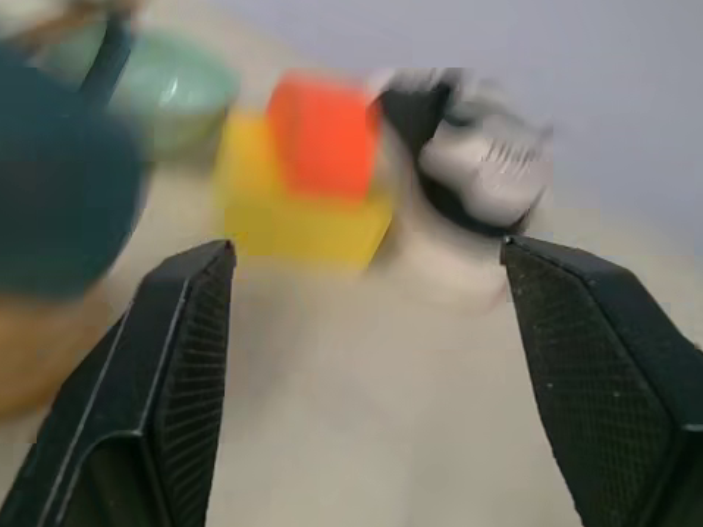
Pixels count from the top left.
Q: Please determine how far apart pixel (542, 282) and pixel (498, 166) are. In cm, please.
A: around 28.0 cm
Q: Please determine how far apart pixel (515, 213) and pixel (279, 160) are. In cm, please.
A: around 15.2 cm
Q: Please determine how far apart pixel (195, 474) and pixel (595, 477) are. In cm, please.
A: around 5.0 cm
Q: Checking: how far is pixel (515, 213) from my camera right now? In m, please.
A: around 0.372 m
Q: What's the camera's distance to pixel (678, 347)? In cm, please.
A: around 6.8 cm
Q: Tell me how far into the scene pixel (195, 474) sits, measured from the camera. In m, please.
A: around 0.075 m
